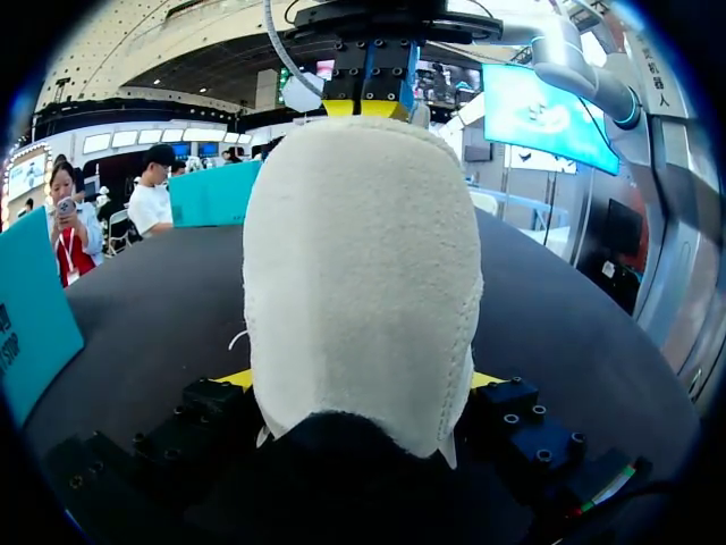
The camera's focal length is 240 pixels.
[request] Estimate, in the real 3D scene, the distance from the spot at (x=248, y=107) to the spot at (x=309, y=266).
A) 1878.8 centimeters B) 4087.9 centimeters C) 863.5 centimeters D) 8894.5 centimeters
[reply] C
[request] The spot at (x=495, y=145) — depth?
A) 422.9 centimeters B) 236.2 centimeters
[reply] A
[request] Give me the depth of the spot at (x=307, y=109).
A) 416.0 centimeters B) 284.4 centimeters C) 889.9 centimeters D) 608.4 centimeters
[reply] A
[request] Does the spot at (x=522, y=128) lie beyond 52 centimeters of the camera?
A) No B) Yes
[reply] B
